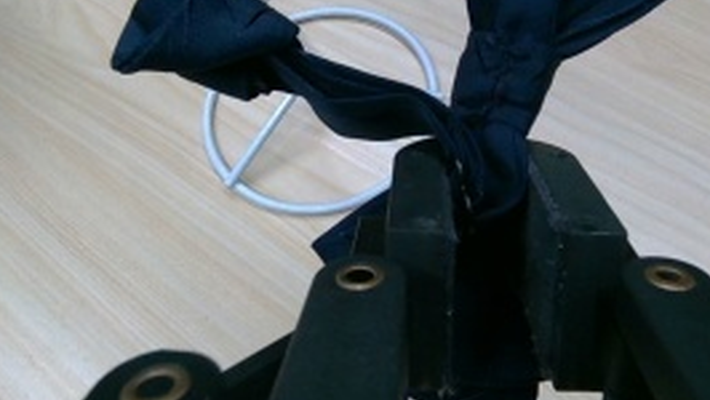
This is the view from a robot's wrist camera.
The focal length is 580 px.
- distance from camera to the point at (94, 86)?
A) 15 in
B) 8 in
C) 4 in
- A
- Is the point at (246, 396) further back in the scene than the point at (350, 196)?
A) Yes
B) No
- B
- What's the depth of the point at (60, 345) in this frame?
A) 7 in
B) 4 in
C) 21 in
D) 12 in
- D
